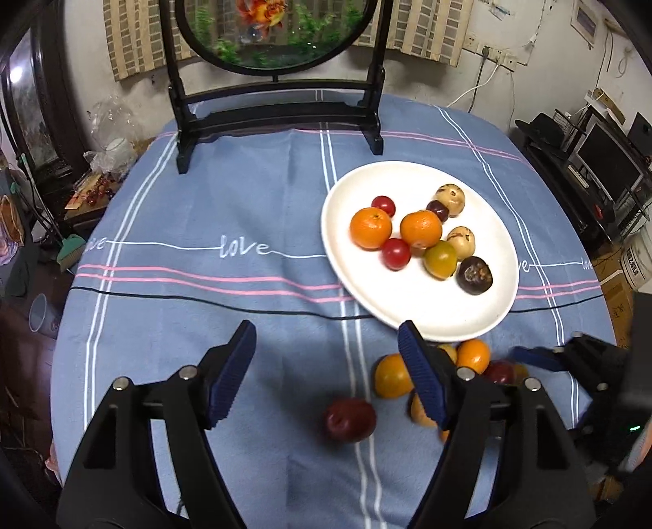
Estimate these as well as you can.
Depth estimate for the point at (387, 435), please. (in m) Answer in a sentence.
The camera is 0.179 metres from the point at (387, 435).

Give me the direct distance from the point at (117, 188) to the point at (496, 134). (in m) Answer in a sentence.
It comes to 1.317 metres.

What distance is the point at (290, 361) from the camera at (m)? Tell me briefly.
Maybe 0.212 metres.

